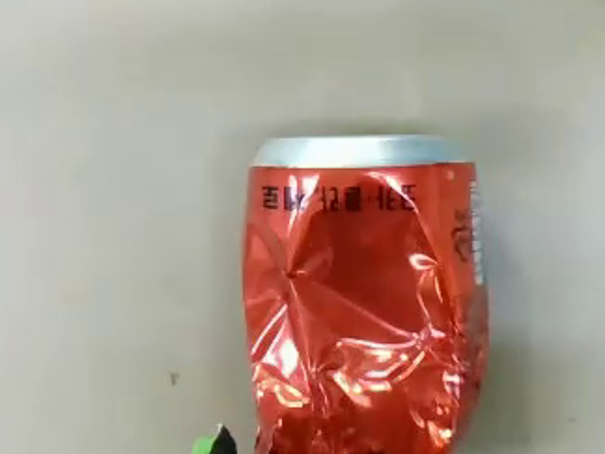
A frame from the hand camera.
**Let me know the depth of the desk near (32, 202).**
19.5 centimetres

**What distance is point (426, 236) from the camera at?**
14.6 centimetres

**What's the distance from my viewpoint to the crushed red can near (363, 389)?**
14.6 centimetres

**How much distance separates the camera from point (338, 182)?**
14.6 centimetres

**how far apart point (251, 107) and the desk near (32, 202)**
7.2 centimetres

